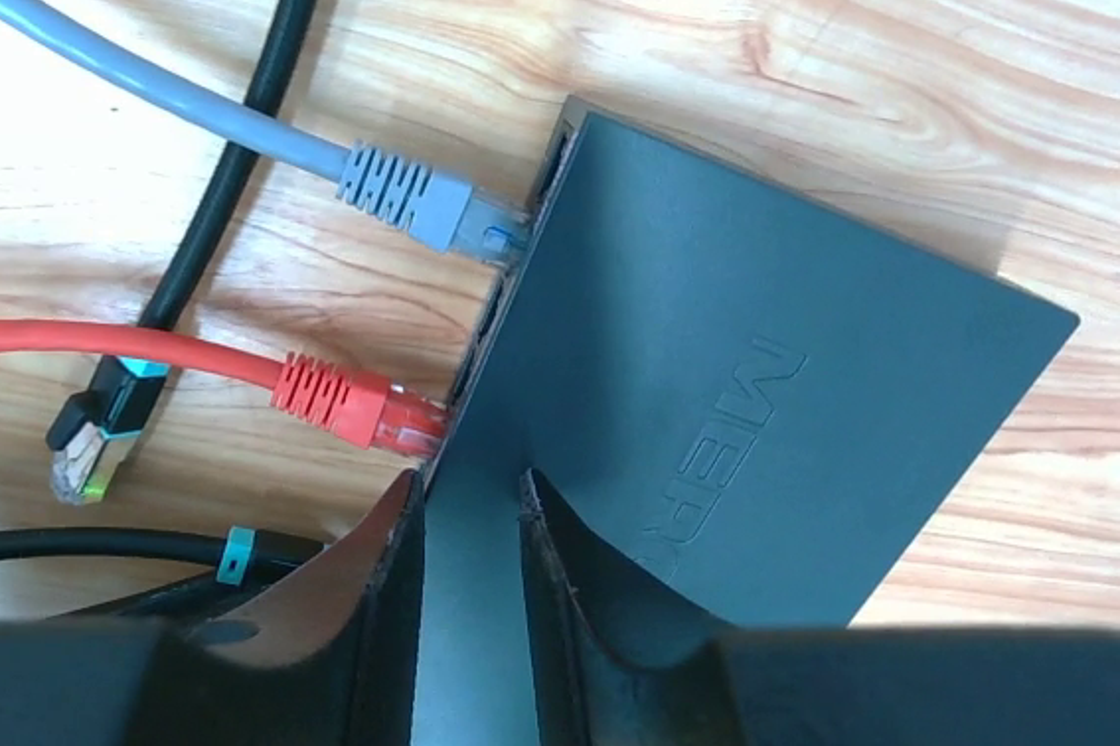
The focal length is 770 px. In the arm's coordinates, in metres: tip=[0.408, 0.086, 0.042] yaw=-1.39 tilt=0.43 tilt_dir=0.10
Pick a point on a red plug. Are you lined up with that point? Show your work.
Red plug: pixel (362, 407)
Spot straight below the gripper: (473, 487)
Gap right in the picture ≈ -0.021 m
Gap up in the picture ≈ 0.013 m
Picture right, in the arm's axes = (cos(yaw), sin(yaw)) = (cos(-1.39), sin(-1.39)) = (0.180, -0.984)
Picture up, in the arm's axes = (-sin(yaw), cos(yaw)) = (0.984, 0.180)
Move = gap right × picture right + gap up × picture up = -0.021 × (0.180, -0.984) + 0.013 × (0.984, 0.180) = (0.009, 0.023) m
Target = tip + move = (0.408, 0.086) + (0.009, 0.023) = (0.417, 0.109) m
Length of the move = √(0.009² + 0.023²) = 0.025 m
Lined up (within 0.02 m)? 0.025 ≥ 0.02, so no
